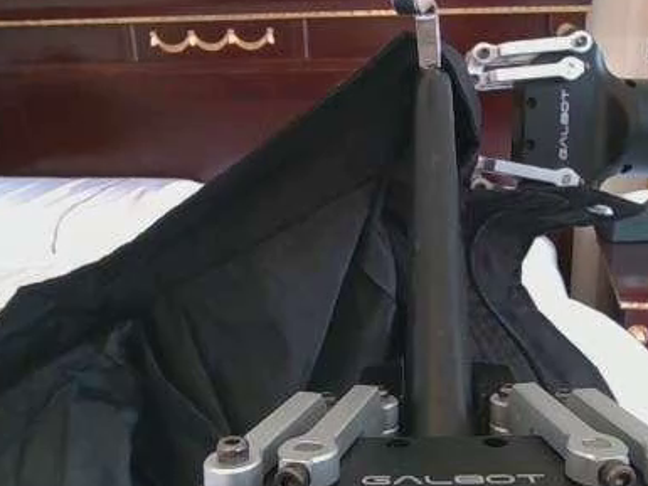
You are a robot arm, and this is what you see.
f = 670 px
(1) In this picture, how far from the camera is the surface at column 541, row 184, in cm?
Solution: Maybe 32.3 cm.
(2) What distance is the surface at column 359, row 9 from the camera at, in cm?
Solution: That's 165.4 cm.
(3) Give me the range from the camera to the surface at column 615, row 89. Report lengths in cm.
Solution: About 30.9 cm from the camera.
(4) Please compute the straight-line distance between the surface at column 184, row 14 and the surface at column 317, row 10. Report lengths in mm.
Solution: Around 361 mm.
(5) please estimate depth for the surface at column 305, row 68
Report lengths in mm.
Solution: It's about 1754 mm away.
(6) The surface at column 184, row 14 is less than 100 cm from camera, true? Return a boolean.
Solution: False
